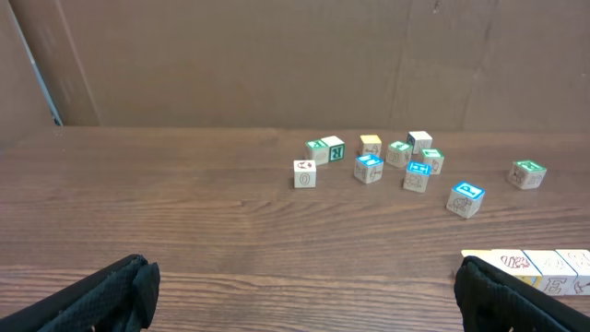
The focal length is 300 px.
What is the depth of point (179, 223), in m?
0.368
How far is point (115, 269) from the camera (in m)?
0.083
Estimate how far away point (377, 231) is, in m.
0.355
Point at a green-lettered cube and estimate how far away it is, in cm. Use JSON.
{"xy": [527, 173], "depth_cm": 41.4}
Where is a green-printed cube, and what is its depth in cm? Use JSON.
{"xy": [433, 157], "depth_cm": 44.8}
